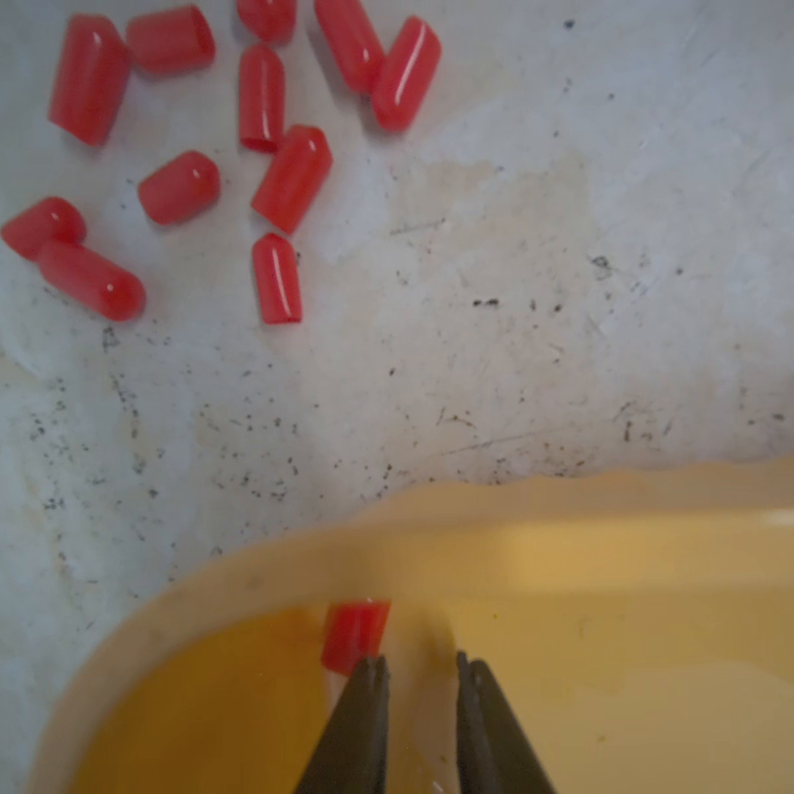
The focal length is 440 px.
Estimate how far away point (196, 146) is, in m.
0.10
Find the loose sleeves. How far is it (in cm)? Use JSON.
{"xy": [290, 179], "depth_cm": 9.1}
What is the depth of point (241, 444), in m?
0.11
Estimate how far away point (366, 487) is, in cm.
10.3
